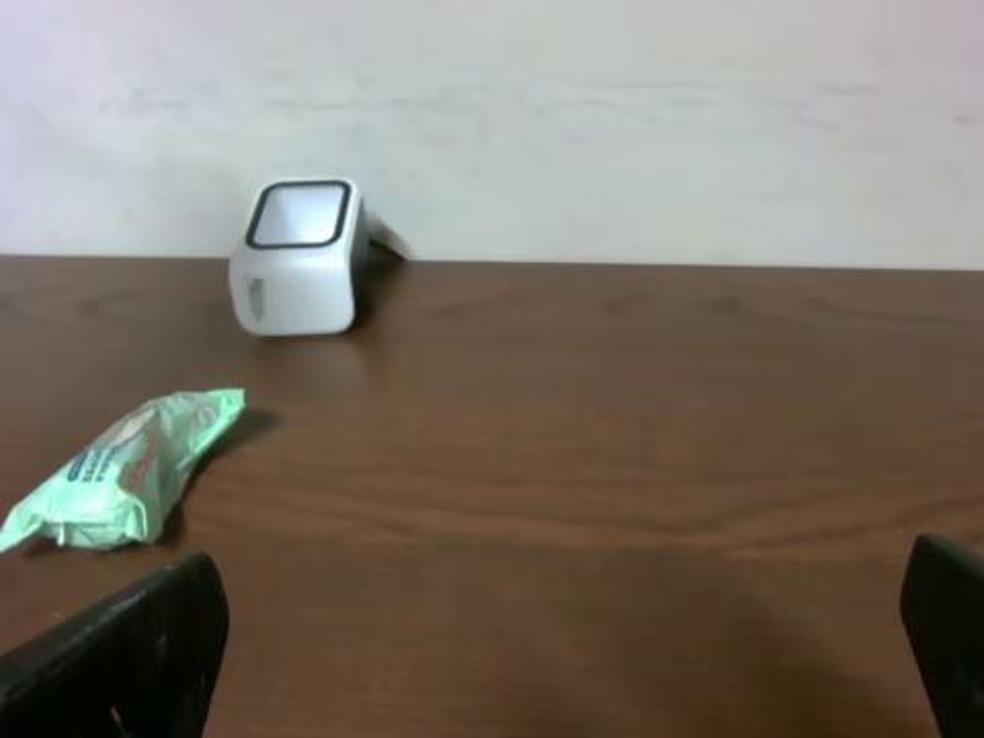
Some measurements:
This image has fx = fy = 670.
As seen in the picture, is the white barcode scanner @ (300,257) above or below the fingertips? Above.
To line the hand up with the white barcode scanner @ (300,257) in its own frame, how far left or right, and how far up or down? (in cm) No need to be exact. Left by 18 cm and down by 5 cm.
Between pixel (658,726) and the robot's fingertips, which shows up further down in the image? Pixel (658,726).
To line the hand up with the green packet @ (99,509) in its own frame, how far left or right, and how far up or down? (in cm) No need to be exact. Left by 21 cm and down by 11 cm.
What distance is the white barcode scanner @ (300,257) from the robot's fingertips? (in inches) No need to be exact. 17 in.
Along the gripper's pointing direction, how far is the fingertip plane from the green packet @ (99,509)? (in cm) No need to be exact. 17 cm.
